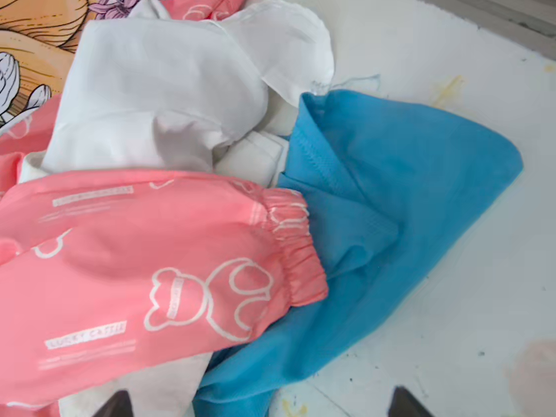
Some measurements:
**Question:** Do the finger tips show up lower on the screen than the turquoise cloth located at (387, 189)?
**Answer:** Yep.

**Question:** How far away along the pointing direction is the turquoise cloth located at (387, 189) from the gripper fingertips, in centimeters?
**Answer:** 13.9 centimeters.

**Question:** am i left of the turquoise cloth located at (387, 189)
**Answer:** Yep.

